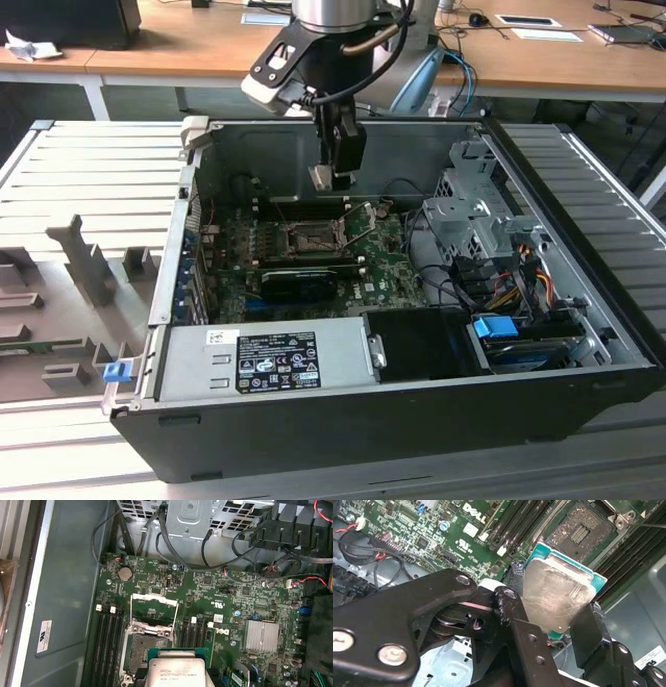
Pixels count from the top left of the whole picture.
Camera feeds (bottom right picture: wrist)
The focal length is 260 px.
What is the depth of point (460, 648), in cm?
27.2
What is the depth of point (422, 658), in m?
0.298
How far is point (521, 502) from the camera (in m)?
0.257
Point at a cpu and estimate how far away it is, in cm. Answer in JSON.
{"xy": [556, 591], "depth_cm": 14.4}
